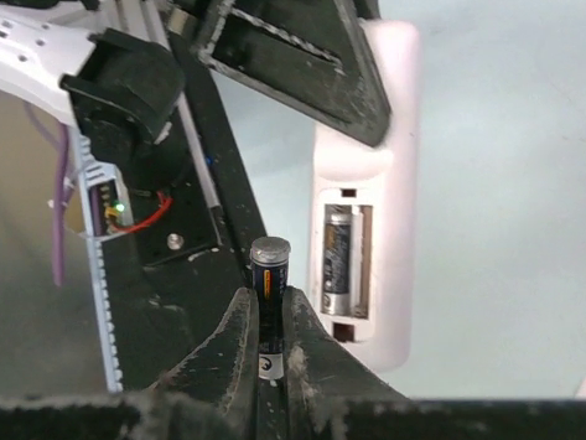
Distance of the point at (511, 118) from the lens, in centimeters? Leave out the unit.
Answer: 50.3
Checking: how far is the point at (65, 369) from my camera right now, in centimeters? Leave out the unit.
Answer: 43.0
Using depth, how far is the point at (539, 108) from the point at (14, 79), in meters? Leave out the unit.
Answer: 0.453
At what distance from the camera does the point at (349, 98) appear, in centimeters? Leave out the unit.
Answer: 20.3
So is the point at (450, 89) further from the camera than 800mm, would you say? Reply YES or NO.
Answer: NO
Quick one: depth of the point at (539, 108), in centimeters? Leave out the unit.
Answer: 50.4
